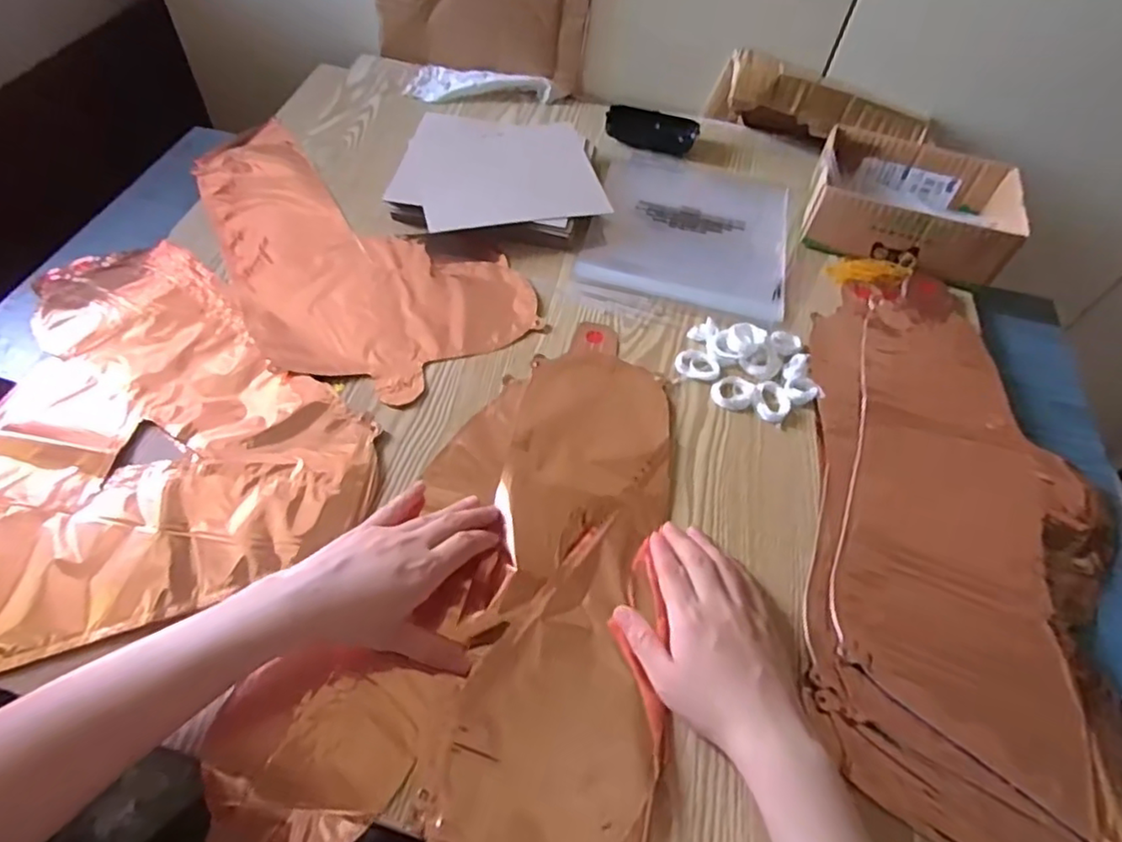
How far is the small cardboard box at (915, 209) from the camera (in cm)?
64.5
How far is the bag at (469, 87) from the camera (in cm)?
80.9
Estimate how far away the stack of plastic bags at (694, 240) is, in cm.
67.9
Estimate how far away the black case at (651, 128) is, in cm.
76.4
